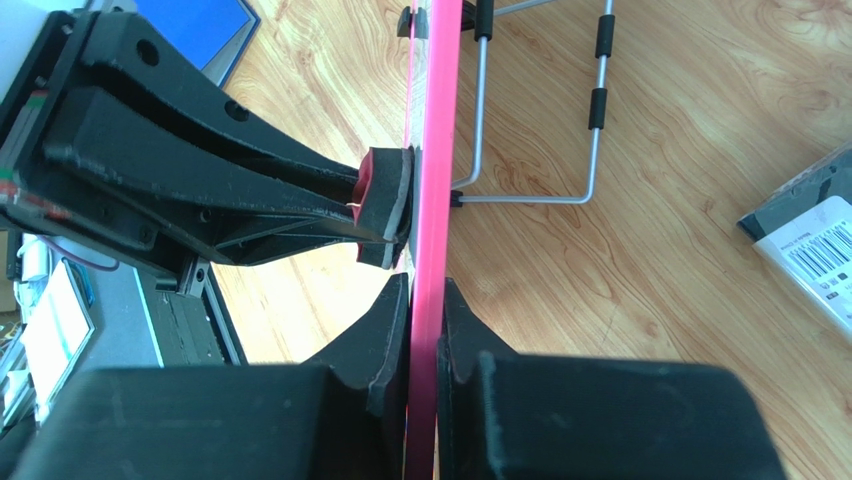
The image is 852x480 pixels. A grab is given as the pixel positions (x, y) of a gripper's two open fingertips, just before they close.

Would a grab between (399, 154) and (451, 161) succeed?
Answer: No

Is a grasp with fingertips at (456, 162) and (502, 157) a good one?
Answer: Yes

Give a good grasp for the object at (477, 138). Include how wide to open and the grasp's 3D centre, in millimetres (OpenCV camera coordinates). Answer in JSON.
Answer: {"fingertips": [[454, 141], [506, 144]], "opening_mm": 48, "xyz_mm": [48, -76, 350]}

